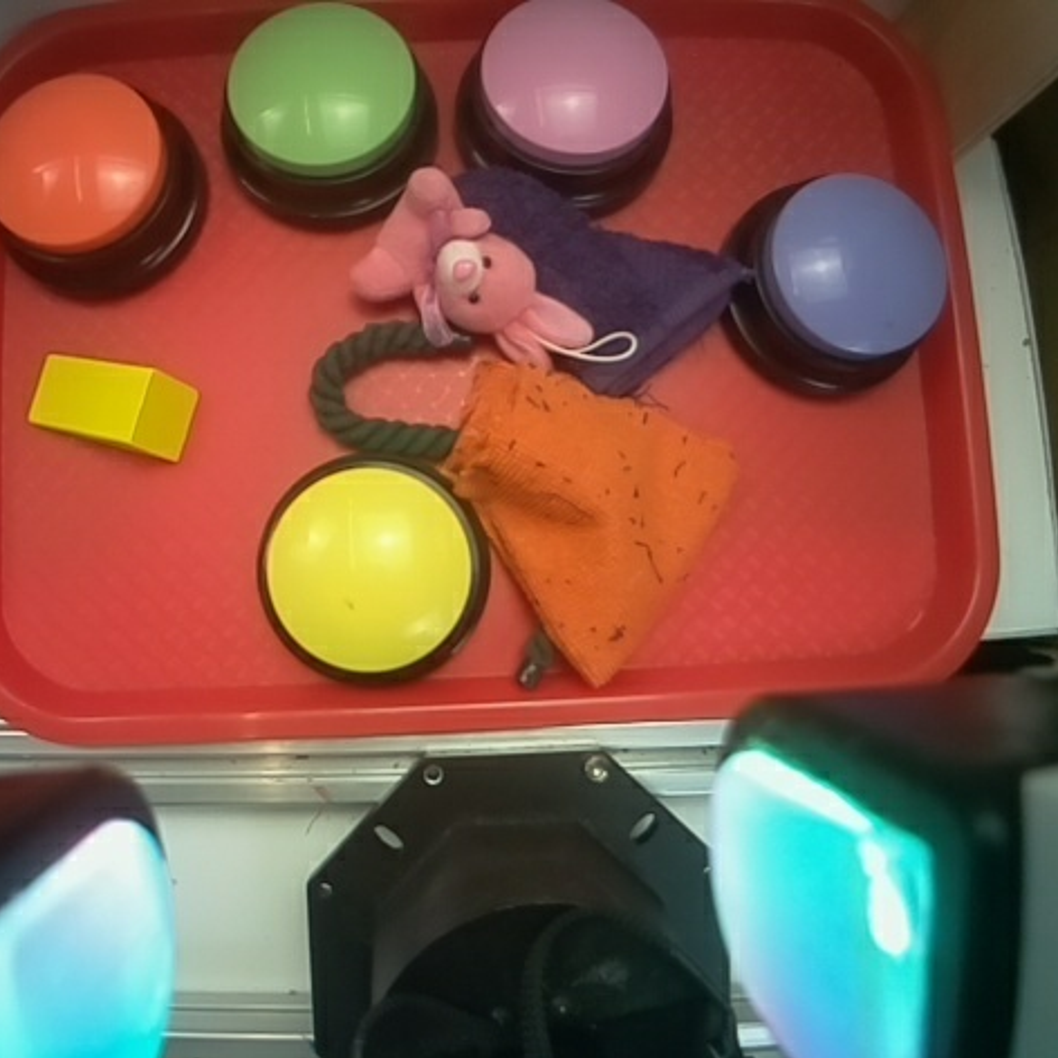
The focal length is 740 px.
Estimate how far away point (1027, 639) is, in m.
0.32
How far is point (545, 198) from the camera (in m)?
0.28
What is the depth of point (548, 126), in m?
0.27
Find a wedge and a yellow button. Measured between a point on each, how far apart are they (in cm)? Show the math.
Wedge: at (115, 406), depth ≈ 27.0 cm
Yellow button: at (370, 565), depth ≈ 25.4 cm
Gap in the image plane ≈ 11.3 cm
Depth gap = 27.0 − 25.4 = 1.6 cm
Distance = √(gap in the image plane² + depth gap²) = √(11.3² + 1.6²) = 11.4 cm
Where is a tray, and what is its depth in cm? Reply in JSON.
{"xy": [848, 606], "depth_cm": 29.5}
